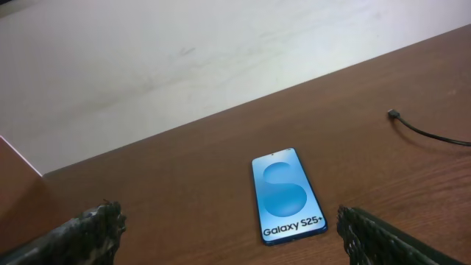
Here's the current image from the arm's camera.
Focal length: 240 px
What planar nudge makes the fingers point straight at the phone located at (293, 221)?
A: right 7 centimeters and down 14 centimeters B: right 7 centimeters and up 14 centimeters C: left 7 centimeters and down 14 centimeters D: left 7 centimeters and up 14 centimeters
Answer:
A
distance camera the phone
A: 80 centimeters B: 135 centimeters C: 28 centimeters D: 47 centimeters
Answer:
C
